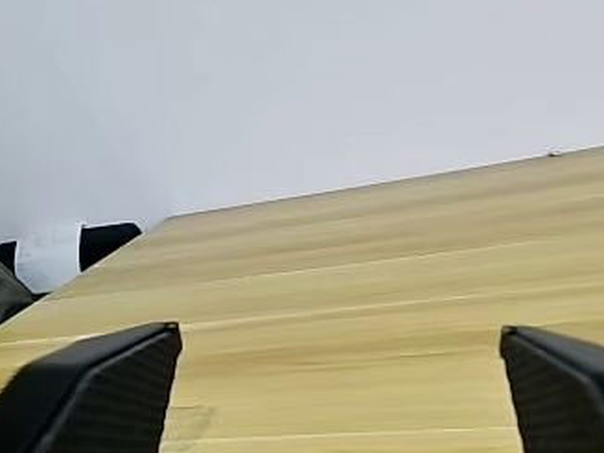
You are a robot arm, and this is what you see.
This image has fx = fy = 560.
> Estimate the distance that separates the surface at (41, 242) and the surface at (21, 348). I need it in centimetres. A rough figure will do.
53 centimetres
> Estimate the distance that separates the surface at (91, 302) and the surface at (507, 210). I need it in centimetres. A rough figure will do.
52 centimetres
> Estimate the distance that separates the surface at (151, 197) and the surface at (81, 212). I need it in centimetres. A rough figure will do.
15 centimetres
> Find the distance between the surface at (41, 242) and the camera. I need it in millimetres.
1090 millimetres
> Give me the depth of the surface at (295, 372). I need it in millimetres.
434 millimetres
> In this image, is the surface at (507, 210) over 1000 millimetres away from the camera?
No
